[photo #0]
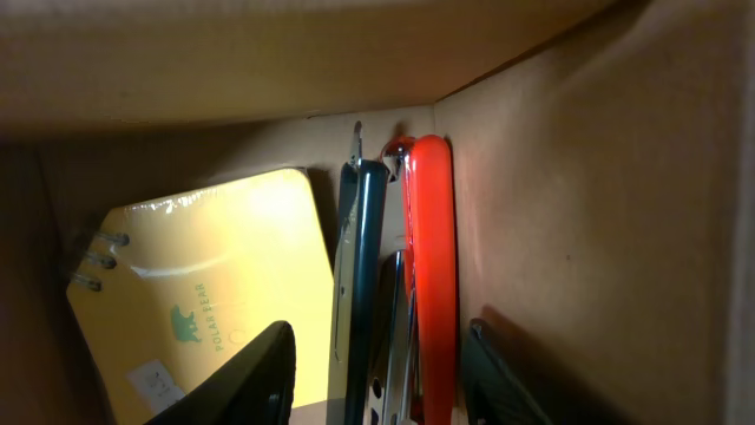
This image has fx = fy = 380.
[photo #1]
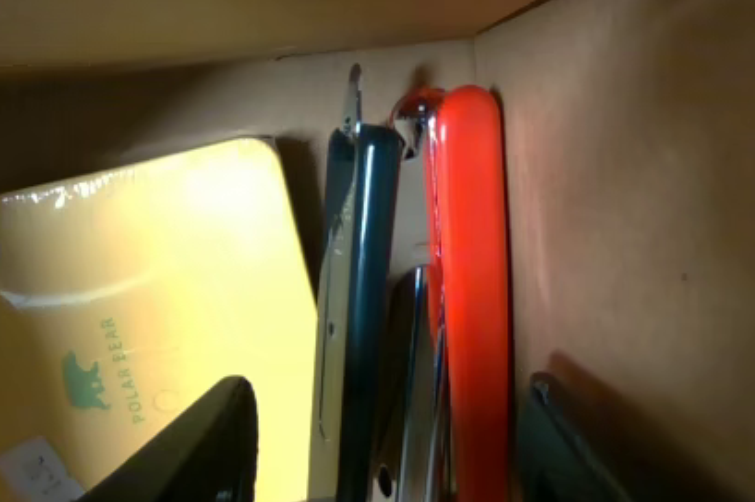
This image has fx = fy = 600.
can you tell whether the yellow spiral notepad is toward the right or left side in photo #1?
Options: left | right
left
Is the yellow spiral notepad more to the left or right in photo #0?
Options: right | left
left
